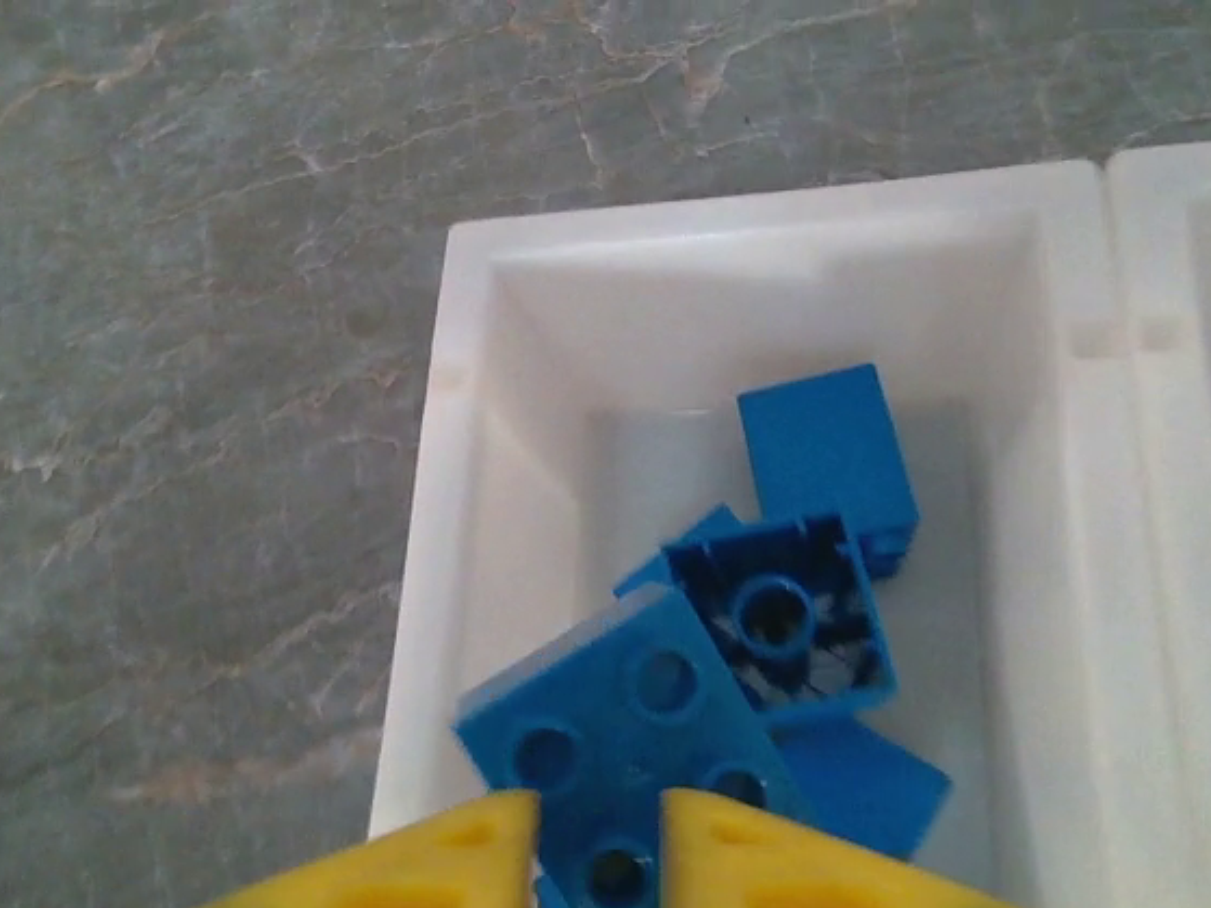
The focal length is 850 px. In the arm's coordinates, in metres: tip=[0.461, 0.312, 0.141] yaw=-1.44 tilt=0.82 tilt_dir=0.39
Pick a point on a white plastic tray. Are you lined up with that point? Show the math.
White plastic tray: pixel (601, 336)
Spot straight below the gripper: (611, 830)
Offset right in the picture ≈ -0.018 m
Offset up in the picture ≈ 0.100 m
Picture right, in the arm's axes = (cos(yaw), sin(yaw)) = (cos(-1.44), sin(-1.44)) = (0.130, -0.991)
Picture up, in the arm's axes = (-sin(yaw), cos(yaw)) = (0.991, 0.130)
Move = offset right × picture right + offset up × picture up = -0.018 × (0.130, -0.991) + 0.100 × (0.991, 0.130) = (0.097, 0.031) m
New position = tip + move = (0.461, 0.312) + (0.097, 0.031) = (0.558, 0.343) m
Length of the move = √(0.097² + 0.031²) = 0.102 m
Lined up (within 0.02 m)? 0.102 ≥ 0.02, so no
